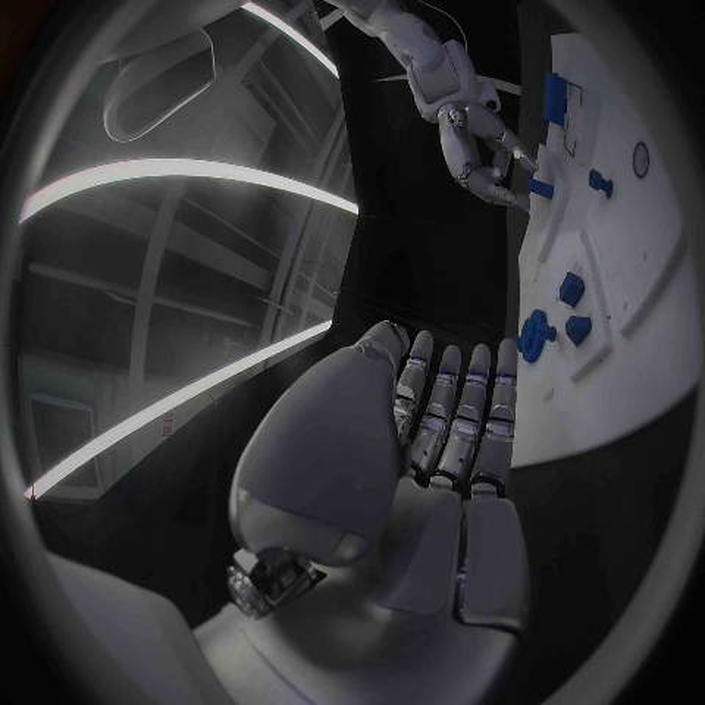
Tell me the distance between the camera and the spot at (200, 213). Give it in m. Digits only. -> 1.59
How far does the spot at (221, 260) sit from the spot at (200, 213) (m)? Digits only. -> 0.50
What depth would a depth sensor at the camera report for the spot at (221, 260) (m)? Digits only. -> 1.86
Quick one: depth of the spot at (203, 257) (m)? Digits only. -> 1.67
